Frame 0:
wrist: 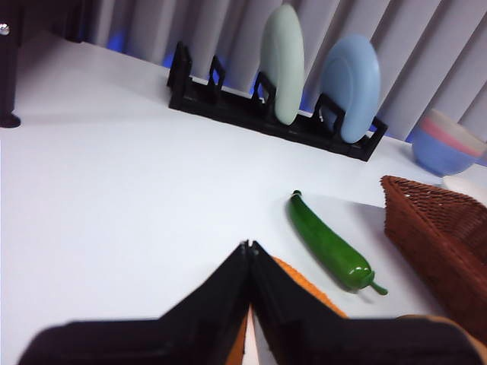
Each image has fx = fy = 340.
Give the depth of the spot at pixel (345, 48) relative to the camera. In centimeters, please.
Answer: Around 61.4 centimetres.
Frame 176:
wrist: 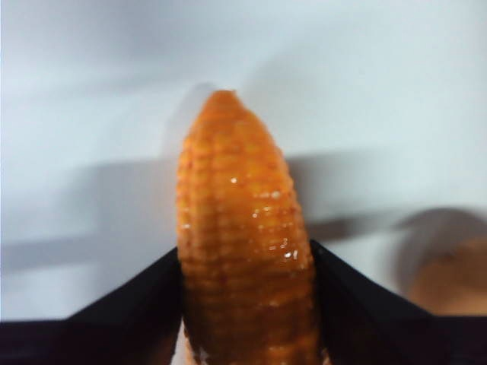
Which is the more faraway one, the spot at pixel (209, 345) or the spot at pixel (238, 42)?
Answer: The spot at pixel (238, 42).
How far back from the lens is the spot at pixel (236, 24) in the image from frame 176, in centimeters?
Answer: Around 14.4 centimetres.
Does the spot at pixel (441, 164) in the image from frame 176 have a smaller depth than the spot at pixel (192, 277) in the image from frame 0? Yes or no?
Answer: Yes.
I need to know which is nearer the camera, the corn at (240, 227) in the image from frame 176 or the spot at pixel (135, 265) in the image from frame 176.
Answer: The corn at (240, 227) in the image from frame 176.
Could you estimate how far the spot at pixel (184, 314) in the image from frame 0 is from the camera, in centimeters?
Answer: Around 7.9 centimetres.
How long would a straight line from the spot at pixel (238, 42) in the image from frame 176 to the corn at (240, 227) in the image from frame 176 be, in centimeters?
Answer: Around 8.6 centimetres.
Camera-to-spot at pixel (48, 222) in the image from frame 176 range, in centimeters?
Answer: Around 13.8 centimetres.
